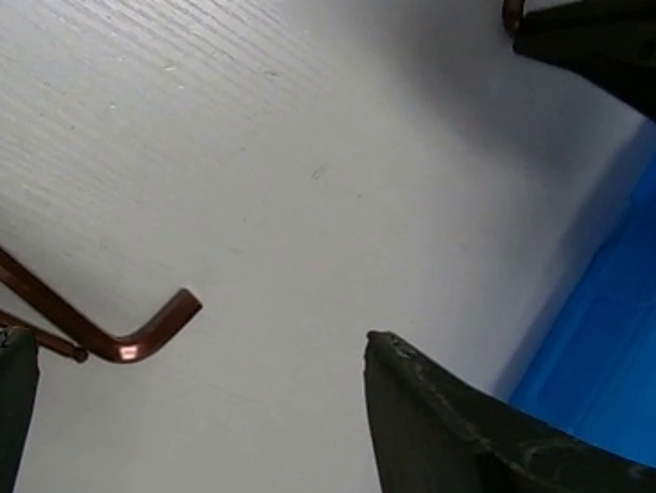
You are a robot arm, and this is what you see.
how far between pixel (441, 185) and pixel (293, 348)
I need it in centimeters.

~10.7 centimeters

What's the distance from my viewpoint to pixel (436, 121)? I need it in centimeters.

~33.9 centimeters

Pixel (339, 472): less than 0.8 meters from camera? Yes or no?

yes

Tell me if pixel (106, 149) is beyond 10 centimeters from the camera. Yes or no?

yes

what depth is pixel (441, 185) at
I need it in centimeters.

~35.3 centimeters

